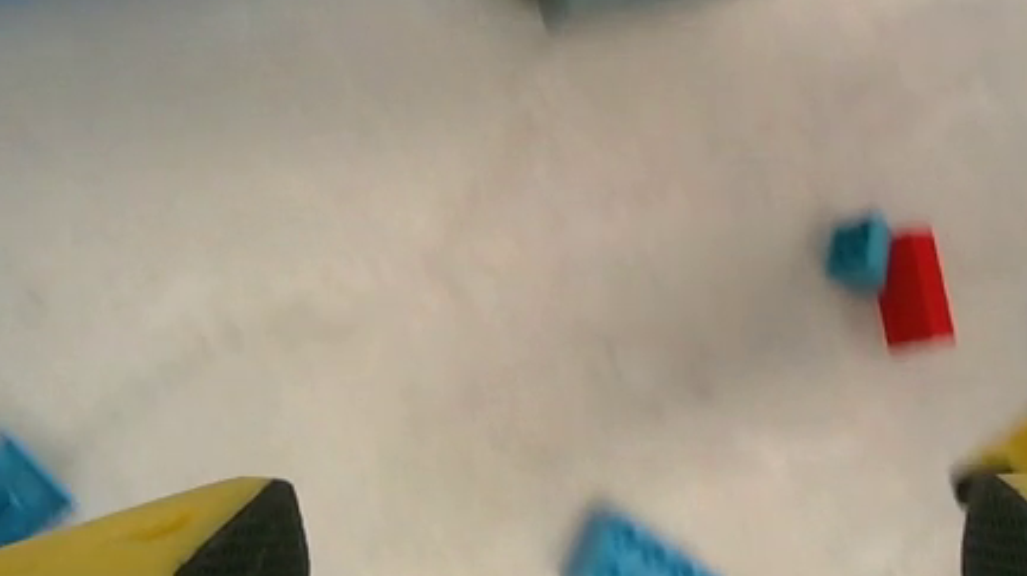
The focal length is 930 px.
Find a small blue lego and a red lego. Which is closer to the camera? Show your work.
Small blue lego: at (622, 562), depth: about 36.7 cm
Red lego: at (911, 302), depth: about 50.5 cm
Depths: 36.7 < 50.5
Closer: small blue lego
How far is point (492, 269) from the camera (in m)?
0.394
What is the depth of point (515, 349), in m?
0.390
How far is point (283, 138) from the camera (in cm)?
36.1
